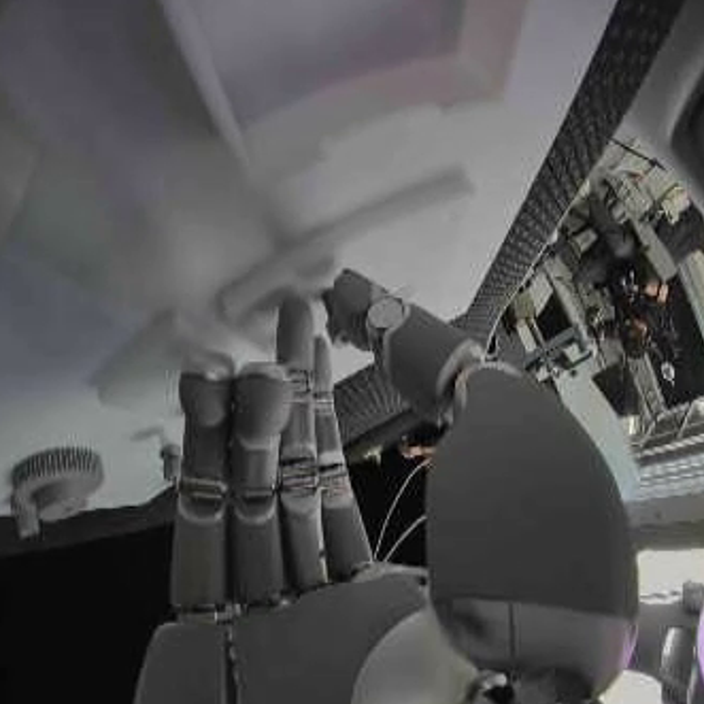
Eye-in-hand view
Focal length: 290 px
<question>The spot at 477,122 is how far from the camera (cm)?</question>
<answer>Approx. 8.7 centimetres.</answer>
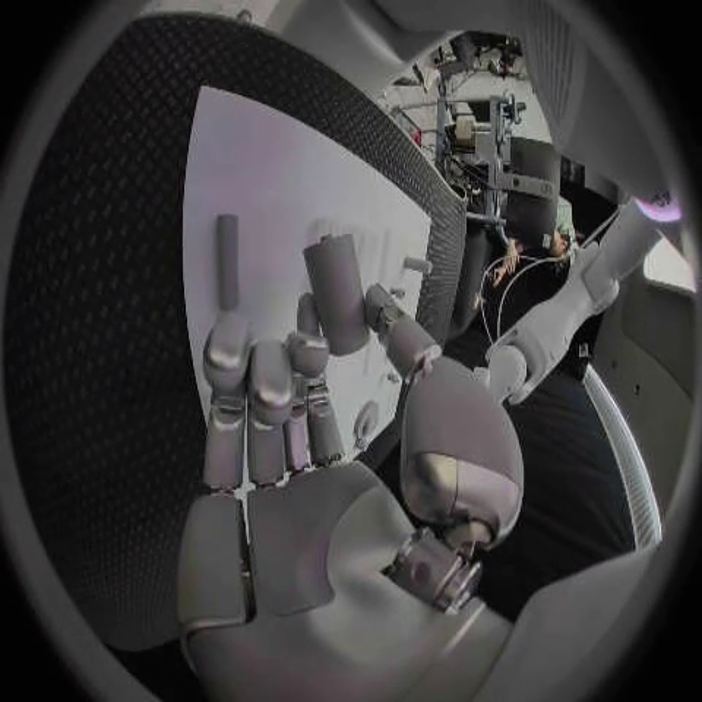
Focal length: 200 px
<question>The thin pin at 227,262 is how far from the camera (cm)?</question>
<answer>Approx. 10.9 centimetres.</answer>
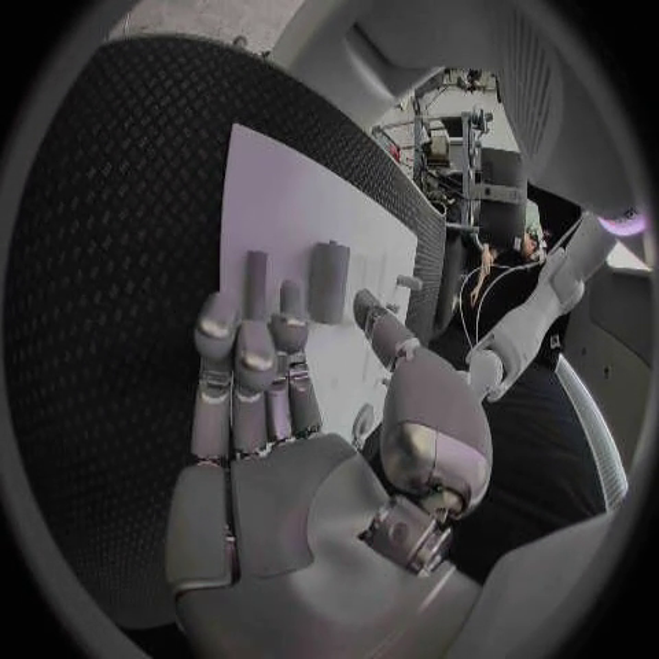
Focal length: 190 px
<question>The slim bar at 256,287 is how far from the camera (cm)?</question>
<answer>Approx. 12.7 centimetres.</answer>
